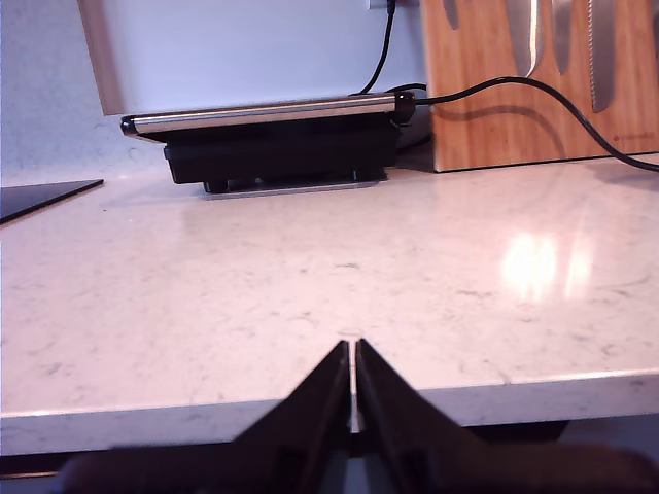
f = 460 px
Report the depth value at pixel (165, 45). About 762 millimetres
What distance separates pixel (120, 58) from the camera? About 766 millimetres
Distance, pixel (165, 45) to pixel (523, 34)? About 547 millimetres
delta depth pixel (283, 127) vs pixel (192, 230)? About 112 millimetres
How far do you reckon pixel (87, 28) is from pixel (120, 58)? About 67 millimetres
